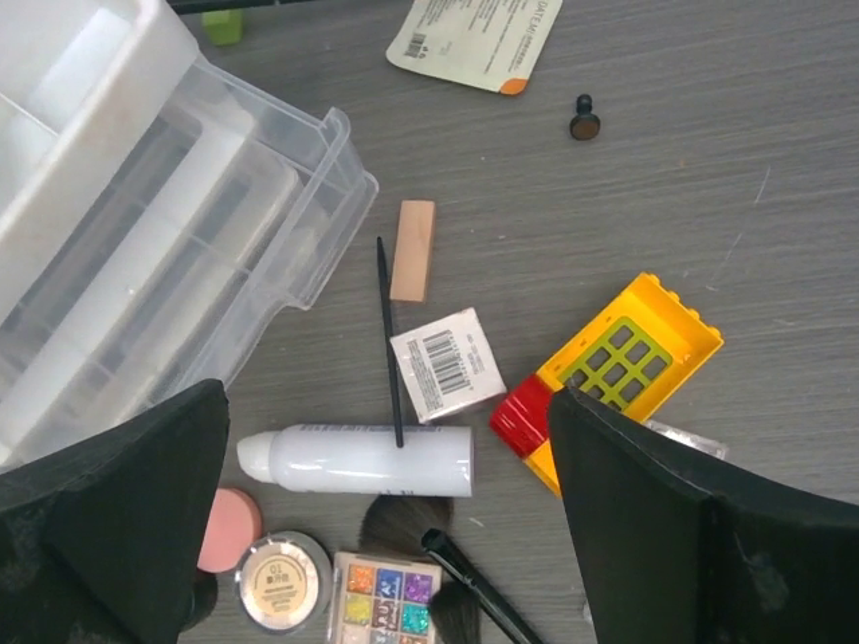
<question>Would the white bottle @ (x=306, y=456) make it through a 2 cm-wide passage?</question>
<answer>No.</answer>
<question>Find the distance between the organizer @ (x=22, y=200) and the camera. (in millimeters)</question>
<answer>234</answer>
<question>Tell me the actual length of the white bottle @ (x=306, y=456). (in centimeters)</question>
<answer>15.3</answer>
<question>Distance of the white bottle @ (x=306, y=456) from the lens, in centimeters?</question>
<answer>36.8</answer>
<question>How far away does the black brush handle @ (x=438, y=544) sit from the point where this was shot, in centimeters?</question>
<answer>37.4</answer>
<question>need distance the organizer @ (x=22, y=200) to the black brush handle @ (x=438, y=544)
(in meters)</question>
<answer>0.297</answer>
